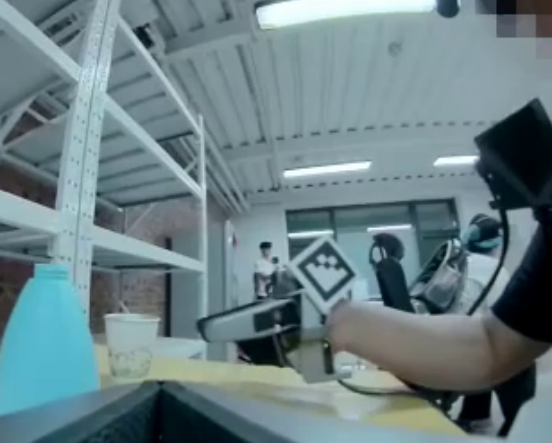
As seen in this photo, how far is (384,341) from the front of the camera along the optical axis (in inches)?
12.44

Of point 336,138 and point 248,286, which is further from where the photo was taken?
point 248,286

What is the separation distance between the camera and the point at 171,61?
1.936 meters

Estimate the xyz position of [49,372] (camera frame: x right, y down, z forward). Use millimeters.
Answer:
(-132, 96, 110)

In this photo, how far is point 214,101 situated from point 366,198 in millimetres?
3807

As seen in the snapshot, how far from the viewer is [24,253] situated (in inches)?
30.12

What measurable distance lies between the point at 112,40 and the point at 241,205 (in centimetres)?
447.3

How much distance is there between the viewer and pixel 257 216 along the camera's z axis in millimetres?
5655

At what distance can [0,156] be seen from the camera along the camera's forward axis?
2.284ft

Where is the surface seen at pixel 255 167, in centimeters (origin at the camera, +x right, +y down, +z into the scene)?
(-31.7, -89.6, 459.2)

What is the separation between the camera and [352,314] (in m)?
0.332

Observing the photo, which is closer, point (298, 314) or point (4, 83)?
point (298, 314)

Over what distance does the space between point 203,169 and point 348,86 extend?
214.9cm

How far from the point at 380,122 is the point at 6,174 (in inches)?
156.74

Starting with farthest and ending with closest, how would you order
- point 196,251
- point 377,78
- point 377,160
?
point 377,160, point 377,78, point 196,251

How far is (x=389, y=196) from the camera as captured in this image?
5669 millimetres

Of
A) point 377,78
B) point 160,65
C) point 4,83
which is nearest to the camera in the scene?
point 4,83

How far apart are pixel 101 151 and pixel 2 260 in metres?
0.646

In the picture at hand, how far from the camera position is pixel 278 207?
18.705 ft

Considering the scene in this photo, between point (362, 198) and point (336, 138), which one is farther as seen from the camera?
point (362, 198)

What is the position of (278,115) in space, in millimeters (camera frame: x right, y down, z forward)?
(78, -1262, 3300)

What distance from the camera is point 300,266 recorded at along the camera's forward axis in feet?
1.017

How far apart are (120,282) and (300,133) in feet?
10.004
